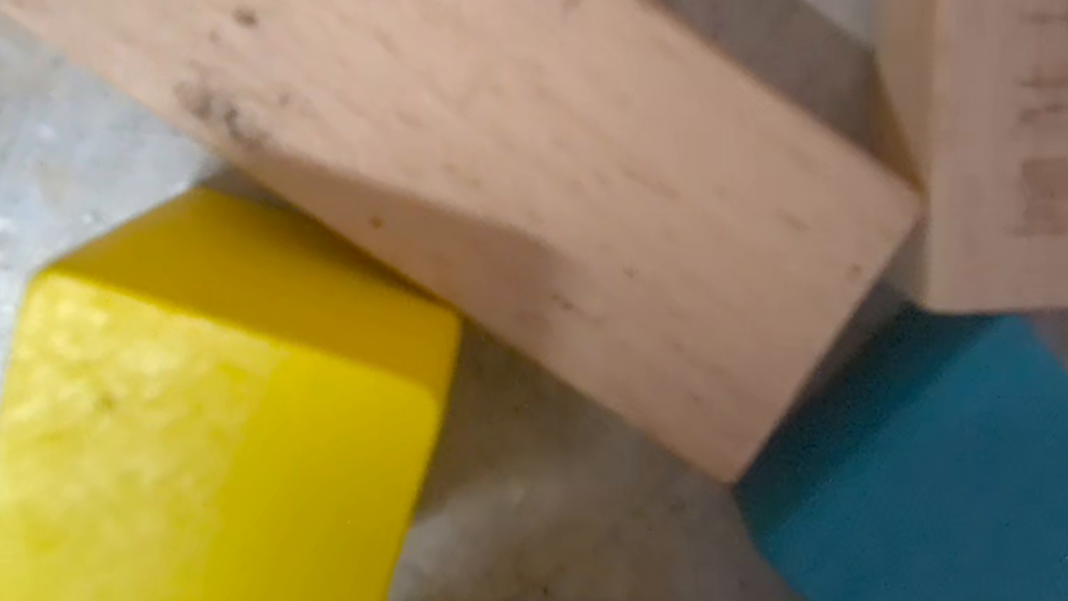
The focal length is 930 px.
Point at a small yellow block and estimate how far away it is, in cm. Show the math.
Location: (222, 405)
Endpoints: (2, 400), (410, 515)
Size in the image = √((410 - 2)² + (515 - 400)²) = 424 px
True size ≈ 2.9 cm
Distance from the camera = focal length × true size / size in the image = 930 × 2.9 / 424 = 6.4 cm
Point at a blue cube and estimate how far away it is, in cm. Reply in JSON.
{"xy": [960, 514], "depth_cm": 8.3}
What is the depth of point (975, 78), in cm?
7.7
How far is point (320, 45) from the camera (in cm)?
7.5
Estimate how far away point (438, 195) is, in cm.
7.8
